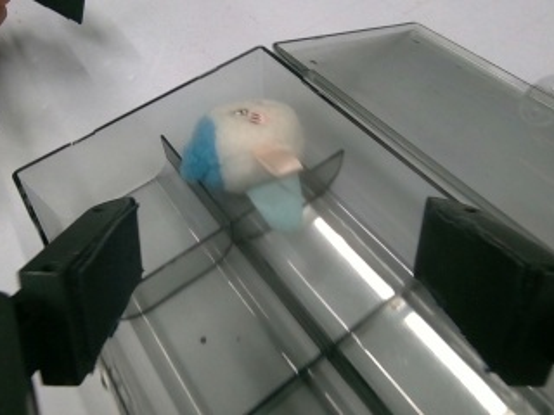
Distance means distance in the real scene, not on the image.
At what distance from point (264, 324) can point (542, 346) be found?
99mm

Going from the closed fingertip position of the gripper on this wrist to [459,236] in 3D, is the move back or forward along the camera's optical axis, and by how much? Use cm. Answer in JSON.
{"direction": "back", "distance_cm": 2.7}

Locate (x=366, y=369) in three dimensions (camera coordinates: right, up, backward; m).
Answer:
(0.033, -0.061, -0.144)

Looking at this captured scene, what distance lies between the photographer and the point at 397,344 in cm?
14.8

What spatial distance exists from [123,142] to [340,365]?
133mm

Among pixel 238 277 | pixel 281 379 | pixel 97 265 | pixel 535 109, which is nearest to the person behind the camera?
pixel 97 265

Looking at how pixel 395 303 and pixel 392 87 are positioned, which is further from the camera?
pixel 392 87

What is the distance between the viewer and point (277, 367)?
0.470ft

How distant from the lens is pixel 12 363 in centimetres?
4.6

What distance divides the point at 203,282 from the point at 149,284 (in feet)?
0.077

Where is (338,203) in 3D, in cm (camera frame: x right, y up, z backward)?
(2.9, 0.2, -18.2)

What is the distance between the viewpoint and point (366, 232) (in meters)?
0.174

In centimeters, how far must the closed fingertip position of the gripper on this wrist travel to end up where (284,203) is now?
2.7

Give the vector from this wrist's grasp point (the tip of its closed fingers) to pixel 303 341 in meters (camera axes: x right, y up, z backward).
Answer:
(0.010, -0.046, -0.036)

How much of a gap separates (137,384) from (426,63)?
23.4 cm

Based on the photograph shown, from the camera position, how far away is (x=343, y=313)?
0.154 meters

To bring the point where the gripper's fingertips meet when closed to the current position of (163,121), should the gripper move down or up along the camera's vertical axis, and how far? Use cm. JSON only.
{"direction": "up", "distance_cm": 4.6}

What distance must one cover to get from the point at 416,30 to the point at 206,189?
189mm

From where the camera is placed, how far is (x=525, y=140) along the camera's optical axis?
0.203m

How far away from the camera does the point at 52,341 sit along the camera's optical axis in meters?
0.061

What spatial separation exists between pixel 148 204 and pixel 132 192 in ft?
0.038

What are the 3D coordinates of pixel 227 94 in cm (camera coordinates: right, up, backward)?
(-2.4, 5.5, -18.1)

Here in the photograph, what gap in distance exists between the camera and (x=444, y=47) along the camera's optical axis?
244mm

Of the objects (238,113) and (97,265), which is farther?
(238,113)

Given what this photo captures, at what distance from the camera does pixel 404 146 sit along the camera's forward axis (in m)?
0.200

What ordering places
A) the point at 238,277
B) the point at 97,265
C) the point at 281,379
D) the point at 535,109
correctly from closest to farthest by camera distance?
the point at 97,265 < the point at 281,379 < the point at 238,277 < the point at 535,109

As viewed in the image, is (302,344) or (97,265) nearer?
(97,265)
